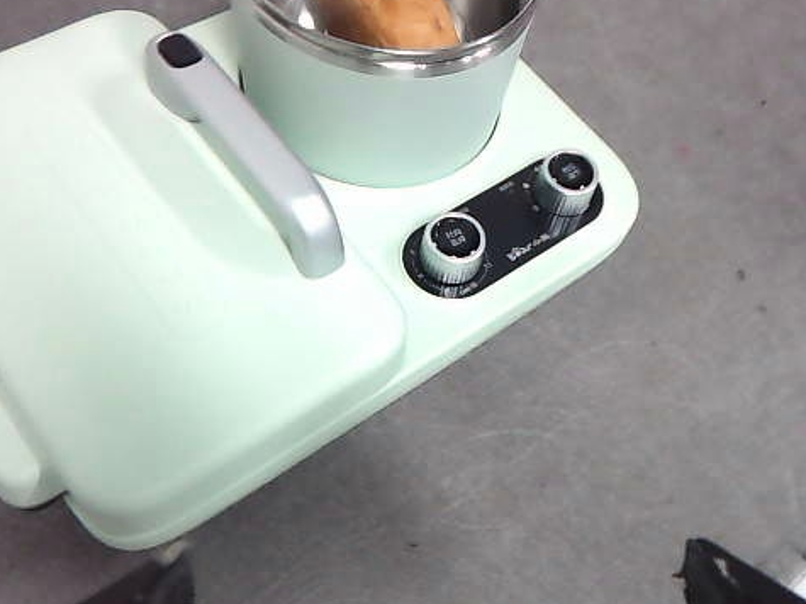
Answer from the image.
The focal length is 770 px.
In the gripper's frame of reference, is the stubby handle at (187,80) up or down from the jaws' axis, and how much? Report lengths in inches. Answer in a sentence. In the gripper's own frame, the vertical correction needed to align with the stubby handle at (187,80) is 3 inches up.
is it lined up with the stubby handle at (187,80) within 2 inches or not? Nope.
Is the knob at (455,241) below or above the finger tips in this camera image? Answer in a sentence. The knob at (455,241) appears above the finger tips in the camera image.
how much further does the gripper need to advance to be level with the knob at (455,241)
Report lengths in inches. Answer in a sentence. The forward offset of the knob at (455,241) from the gripper's fingertips along the approach axis is 12 inches.
